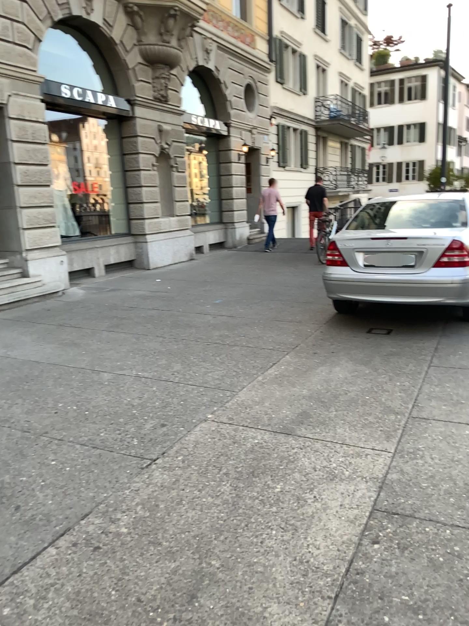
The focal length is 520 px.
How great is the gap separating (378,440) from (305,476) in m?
0.61

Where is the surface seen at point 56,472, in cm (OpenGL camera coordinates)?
(-100, -89, -289)

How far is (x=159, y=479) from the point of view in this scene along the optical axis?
2773mm

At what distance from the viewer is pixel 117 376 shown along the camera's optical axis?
4.36m

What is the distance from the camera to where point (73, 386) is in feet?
13.7

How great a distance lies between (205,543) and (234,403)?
1.53 metres

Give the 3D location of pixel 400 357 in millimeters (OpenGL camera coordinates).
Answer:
(1459, -405, -4586)

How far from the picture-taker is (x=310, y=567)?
2078 mm

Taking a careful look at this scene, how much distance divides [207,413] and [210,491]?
98 centimetres

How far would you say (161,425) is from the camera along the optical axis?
11.3 ft

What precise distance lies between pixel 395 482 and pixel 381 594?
2.55 feet

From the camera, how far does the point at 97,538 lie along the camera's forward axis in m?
2.32

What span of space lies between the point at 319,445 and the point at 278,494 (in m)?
0.57

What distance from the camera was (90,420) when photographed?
139 inches

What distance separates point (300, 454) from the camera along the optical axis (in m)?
2.96

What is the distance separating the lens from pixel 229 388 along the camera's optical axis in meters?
4.03

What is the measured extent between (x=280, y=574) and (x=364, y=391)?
6.65 feet

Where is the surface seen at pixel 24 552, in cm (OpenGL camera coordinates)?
(-91, -104, -224)
